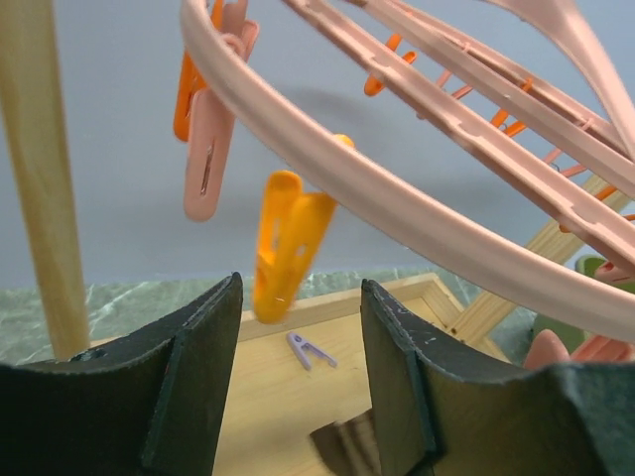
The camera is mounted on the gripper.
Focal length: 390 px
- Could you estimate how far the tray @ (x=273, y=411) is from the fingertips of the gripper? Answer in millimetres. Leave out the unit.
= 369
